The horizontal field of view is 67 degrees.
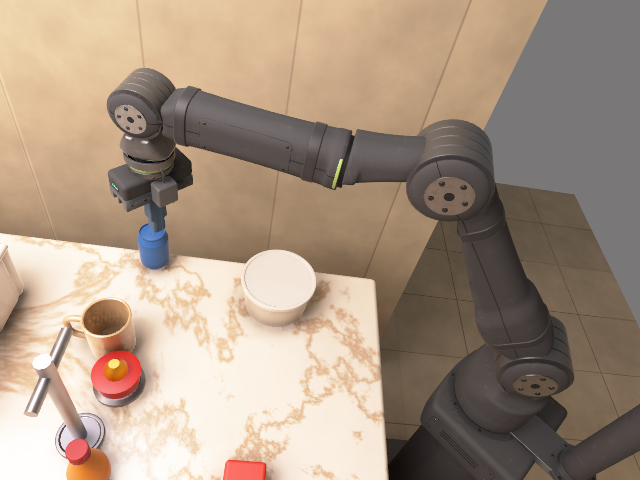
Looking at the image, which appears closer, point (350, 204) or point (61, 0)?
point (61, 0)

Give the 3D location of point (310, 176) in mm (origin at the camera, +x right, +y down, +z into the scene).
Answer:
(-12, -81, 621)

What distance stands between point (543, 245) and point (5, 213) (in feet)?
7.866

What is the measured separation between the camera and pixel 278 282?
90.2 cm

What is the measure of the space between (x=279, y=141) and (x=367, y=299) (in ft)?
1.625

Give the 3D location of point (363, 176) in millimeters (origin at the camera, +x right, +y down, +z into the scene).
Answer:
(54, -79, 603)

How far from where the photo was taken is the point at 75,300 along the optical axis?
2.919 ft

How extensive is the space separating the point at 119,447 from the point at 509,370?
0.626 metres

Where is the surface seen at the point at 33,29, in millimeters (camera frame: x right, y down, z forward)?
(-551, -405, 937)

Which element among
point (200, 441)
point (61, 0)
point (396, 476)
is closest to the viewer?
point (200, 441)

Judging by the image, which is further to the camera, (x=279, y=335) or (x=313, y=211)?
(x=313, y=211)

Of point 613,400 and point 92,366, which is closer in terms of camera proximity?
point 92,366

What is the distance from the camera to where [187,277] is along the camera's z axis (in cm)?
96.5

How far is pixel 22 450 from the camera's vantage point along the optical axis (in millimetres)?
713

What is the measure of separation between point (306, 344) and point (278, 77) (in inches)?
21.24

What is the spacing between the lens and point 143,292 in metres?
0.925

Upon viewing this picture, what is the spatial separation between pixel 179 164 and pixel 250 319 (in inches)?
13.48

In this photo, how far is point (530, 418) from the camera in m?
0.884

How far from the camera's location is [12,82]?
1022 mm

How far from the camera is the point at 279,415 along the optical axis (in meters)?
0.811

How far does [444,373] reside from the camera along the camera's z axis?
1964 mm

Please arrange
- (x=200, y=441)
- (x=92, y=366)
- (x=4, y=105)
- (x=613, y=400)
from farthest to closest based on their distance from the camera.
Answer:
(x=613, y=400) > (x=4, y=105) > (x=92, y=366) > (x=200, y=441)

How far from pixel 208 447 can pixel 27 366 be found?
327mm
